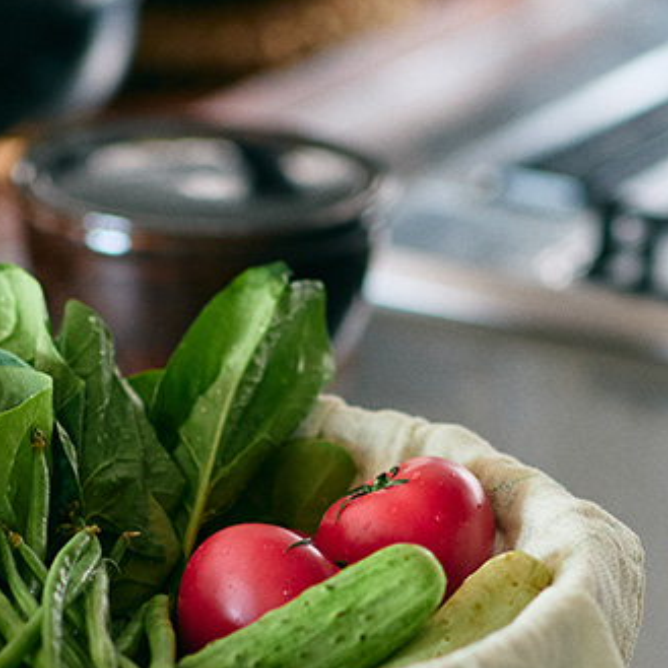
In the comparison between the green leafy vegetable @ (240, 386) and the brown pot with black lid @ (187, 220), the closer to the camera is the green leafy vegetable.
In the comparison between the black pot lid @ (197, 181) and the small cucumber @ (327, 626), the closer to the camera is the small cucumber.
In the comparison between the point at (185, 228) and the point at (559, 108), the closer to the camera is the point at (185, 228).
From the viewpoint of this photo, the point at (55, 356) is 91 cm away.
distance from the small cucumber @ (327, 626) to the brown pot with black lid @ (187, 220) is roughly 39 cm
